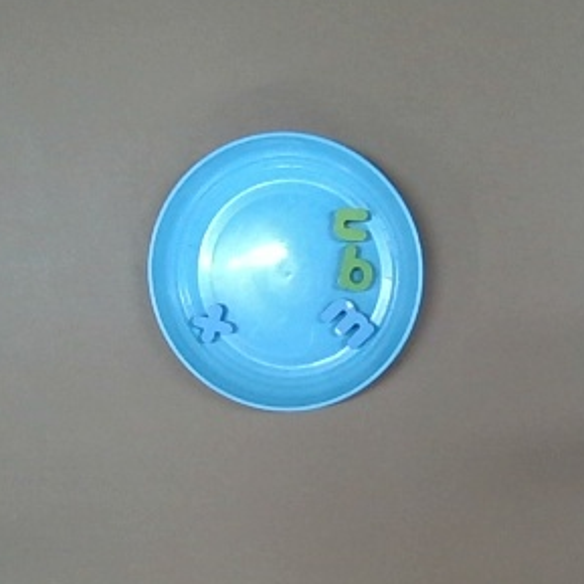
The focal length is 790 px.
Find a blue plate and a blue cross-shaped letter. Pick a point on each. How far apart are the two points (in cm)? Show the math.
Blue plate: pixel (285, 257), depth ≈ 58.1 cm
Blue cross-shaped letter: pixel (211, 324), depth ≈ 58.6 cm
Difference in the image plane ≈ 7.5 cm
Depth difference = 58.6 - 58.1 = 0.5 cm
Distance = √(difference in the image plane² + depth difference²) = √(7.5² + 0.5²) = 7.5 cm
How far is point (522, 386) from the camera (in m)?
0.597
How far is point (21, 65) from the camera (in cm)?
56.8
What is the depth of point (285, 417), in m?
0.605
